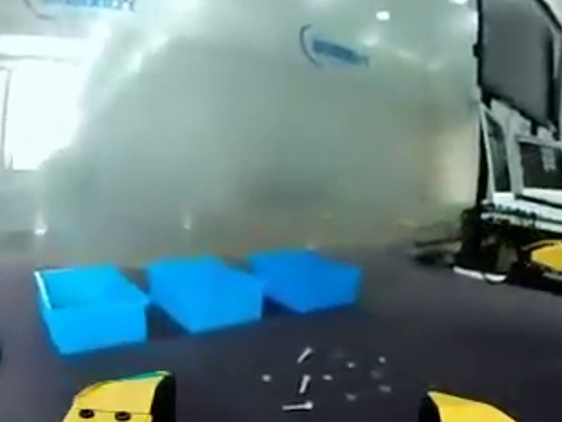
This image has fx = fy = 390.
distance from camera to pixel (195, 215)?
~80.2 cm
What's the camera depth reading for pixel (406, 19)?
~113.2 cm
Is pixel (53, 40) farther from the camera than pixel (457, 184), or is it the other way around?
pixel (457, 184)
Which is further into the scene, pixel (386, 368) or pixel (497, 139)?
pixel (497, 139)
So how far away from us is pixel (77, 415) in this picture?
~7.5 cm
Measure pixel (195, 215) to pixel (77, 415), straight line.
~73.9 cm
how far apart pixel (497, 139) and pixel (406, 19)
~51.6 cm
